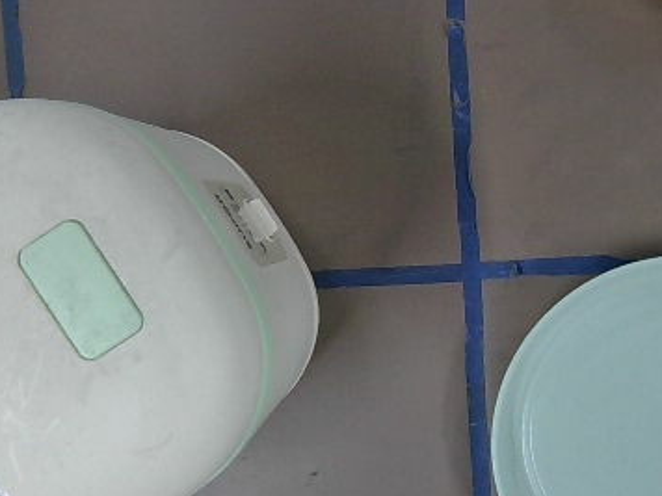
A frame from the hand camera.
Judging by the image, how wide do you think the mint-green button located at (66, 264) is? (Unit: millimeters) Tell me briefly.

Looks like 26 mm.

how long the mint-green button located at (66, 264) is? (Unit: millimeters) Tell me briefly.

About 45 mm.

